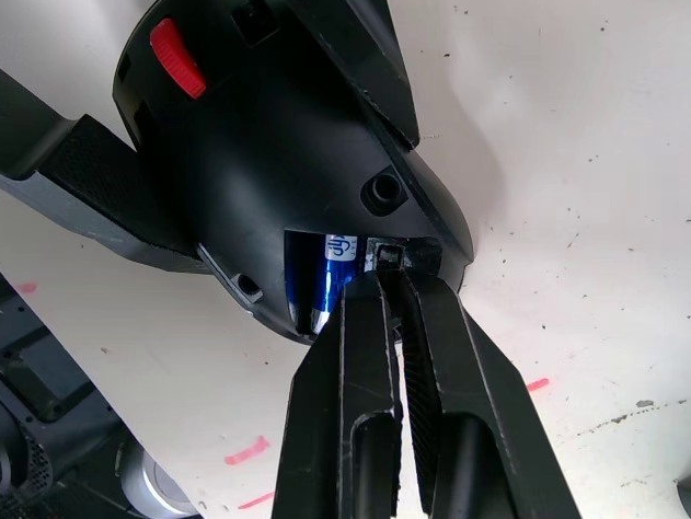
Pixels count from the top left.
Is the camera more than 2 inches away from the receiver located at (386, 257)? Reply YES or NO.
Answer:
YES
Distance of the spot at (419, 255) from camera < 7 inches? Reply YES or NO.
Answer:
YES
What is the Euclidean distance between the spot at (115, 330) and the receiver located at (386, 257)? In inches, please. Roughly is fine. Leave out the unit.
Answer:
4
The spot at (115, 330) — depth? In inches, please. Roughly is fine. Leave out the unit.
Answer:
6
